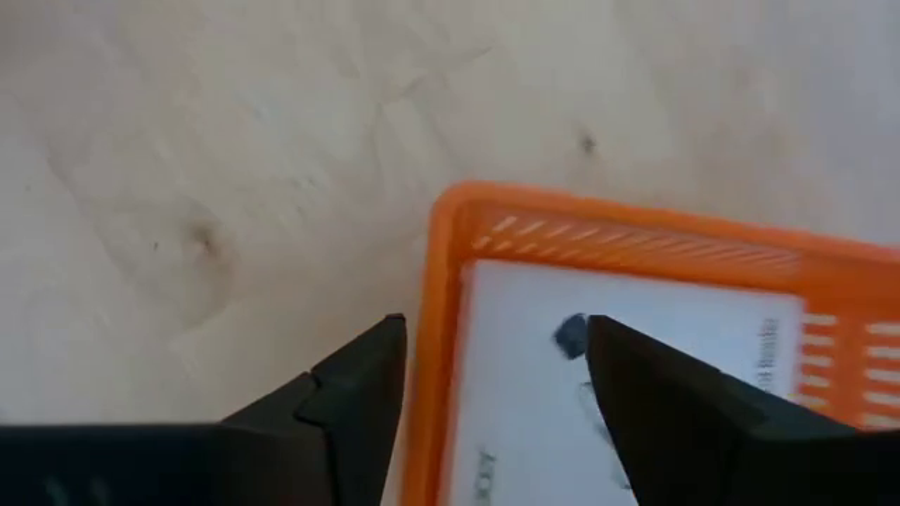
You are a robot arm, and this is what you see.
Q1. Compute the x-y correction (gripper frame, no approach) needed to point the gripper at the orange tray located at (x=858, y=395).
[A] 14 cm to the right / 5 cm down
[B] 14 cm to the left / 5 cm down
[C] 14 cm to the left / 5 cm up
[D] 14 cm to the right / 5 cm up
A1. [A]

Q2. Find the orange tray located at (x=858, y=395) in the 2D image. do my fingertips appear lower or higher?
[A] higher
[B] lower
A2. [A]

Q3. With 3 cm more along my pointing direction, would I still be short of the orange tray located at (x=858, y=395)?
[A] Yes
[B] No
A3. [A]

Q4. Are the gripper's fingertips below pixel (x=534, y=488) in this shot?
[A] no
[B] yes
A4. [A]

